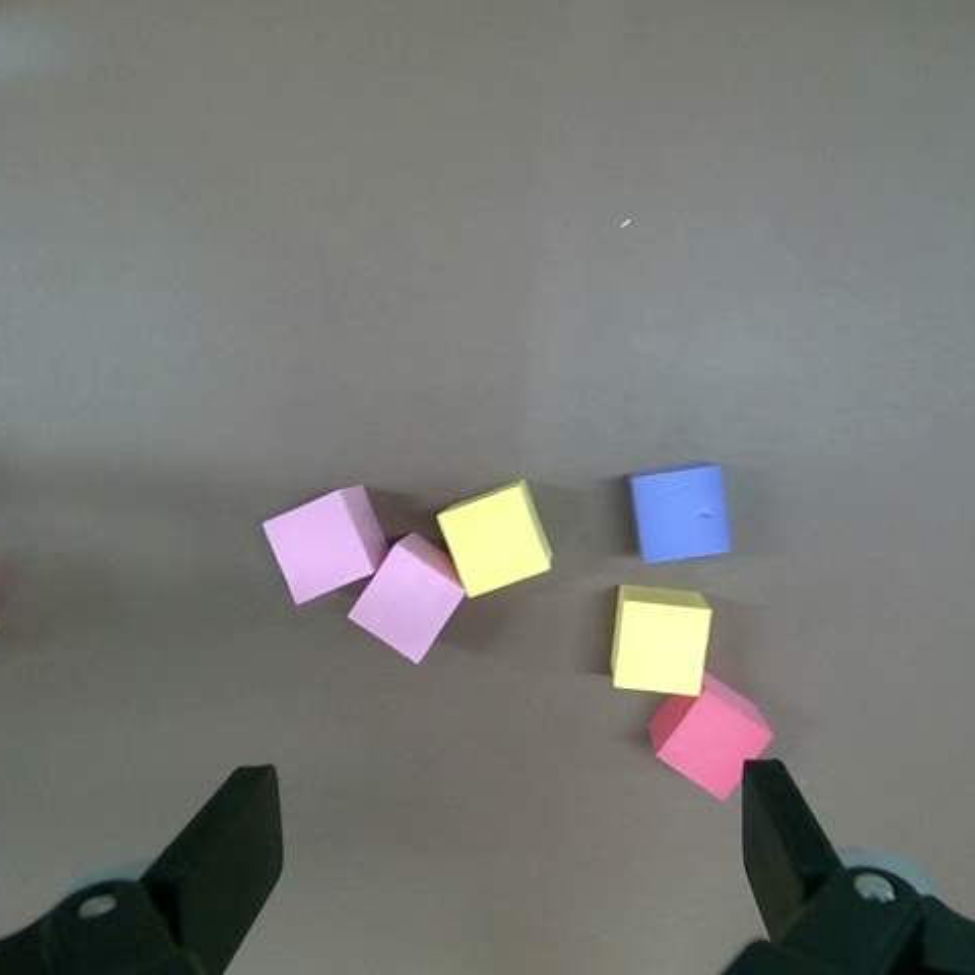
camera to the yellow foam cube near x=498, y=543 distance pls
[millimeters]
approx. 541 millimeters
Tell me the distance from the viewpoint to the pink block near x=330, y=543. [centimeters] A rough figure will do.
approx. 54 centimeters
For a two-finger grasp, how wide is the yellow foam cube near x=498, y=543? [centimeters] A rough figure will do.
approx. 7 centimeters
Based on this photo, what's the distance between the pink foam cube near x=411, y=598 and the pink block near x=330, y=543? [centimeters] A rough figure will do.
approx. 7 centimeters
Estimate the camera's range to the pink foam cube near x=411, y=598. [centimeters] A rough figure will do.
approx. 55 centimeters
